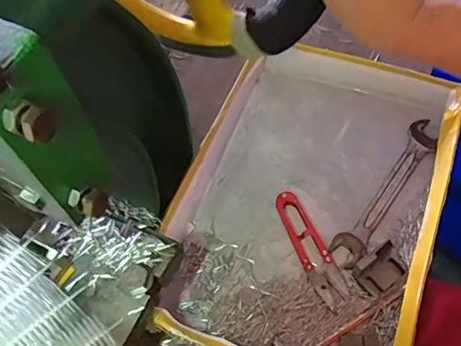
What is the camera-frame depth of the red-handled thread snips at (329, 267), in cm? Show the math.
Opposite edges: (281, 192), (344, 301)
True size across the view: about 10.9 cm
Apparent size = sqrt((344 - 281)^2 + (301 - 192)^2) = 126 px
Focal length: about 490 px
Depth = focal length * true size / apparent size = 490 * 10.9 / 126 = 42.4 cm
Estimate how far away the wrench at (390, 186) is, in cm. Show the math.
Opposite edges: (425, 119), (333, 252)
True size across the view: about 15.1 cm
Apparent size = sqrt((425 - 333)^2 + (252 - 119)^2) = 162 px
Depth = focal length * true size / apparent size = 490 * 15.1 / 162 = 45.7 cm
